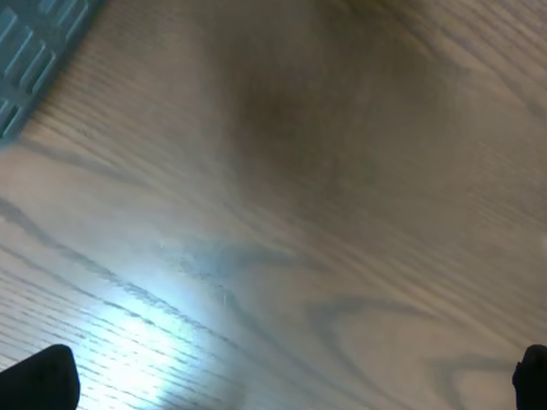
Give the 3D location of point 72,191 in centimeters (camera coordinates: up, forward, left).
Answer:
(1.0, 32.0, 13.9)

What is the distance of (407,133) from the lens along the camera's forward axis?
0.35m

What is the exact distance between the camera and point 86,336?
32.2 cm

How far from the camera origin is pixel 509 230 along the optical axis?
355 mm

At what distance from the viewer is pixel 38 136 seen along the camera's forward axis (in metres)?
0.32

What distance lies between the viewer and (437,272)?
349mm

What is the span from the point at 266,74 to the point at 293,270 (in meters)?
0.14

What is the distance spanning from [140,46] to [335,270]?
0.21 metres

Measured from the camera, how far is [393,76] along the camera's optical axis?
1.131 ft

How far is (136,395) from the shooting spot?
325mm

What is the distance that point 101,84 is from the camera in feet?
1.06

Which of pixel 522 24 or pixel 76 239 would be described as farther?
pixel 522 24

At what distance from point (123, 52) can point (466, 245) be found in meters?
0.29

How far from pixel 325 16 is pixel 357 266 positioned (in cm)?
18.9

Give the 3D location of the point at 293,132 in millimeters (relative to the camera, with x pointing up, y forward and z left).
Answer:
(54, 336, -15)

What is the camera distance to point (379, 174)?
1.127 ft

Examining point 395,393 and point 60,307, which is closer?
point 60,307

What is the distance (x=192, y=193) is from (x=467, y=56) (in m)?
0.24

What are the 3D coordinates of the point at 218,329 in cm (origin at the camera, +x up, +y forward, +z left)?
(-9.1, 33.1, 3.9)

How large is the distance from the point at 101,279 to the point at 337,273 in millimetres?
170

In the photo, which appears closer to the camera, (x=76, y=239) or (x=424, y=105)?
(x=76, y=239)
